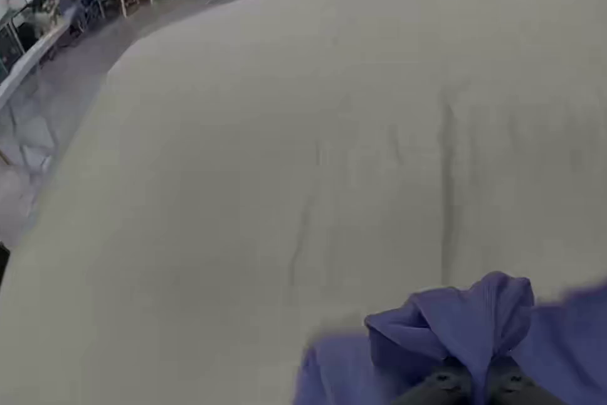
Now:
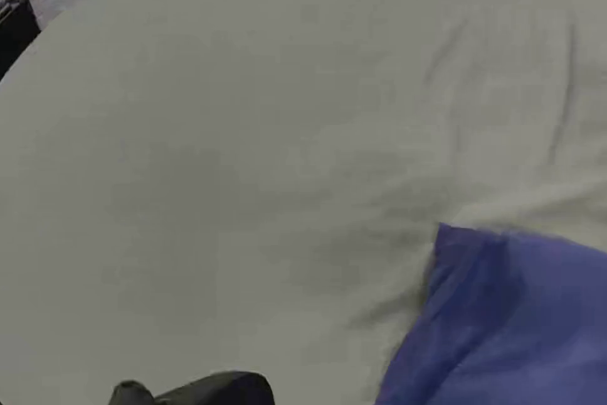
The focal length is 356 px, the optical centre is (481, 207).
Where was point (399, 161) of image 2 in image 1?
[295, 399]
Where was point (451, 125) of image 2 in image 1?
[332, 331]
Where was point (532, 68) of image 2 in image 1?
[409, 194]
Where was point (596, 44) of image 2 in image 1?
[486, 103]
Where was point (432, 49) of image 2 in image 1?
[295, 226]
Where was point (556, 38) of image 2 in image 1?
[434, 125]
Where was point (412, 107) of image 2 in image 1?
[290, 323]
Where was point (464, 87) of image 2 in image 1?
[335, 269]
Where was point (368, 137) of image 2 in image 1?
[261, 380]
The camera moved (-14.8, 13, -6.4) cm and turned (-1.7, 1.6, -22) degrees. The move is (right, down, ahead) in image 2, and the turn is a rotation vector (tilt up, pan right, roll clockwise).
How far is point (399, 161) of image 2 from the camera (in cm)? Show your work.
In image 1: (295, 399)
Lens distortion: too large to triangulate
Estimated depth ≈ 32.4 cm
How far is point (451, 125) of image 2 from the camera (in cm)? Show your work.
In image 1: (332, 331)
Lens distortion: too large to triangulate
Estimated depth ≈ 36.4 cm
